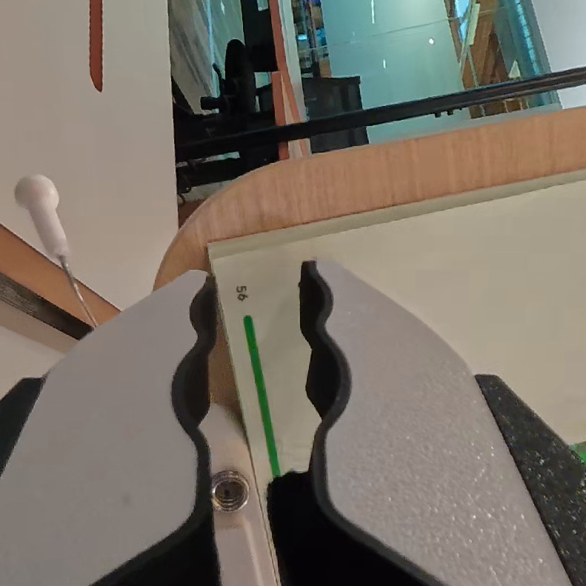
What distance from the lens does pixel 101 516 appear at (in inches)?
2.75

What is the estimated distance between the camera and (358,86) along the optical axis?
3.276 metres

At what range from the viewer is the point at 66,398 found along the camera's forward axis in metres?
0.088

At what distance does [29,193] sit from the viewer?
0.146 meters

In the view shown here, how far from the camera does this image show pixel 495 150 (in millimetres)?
167

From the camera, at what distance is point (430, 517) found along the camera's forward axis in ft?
0.235
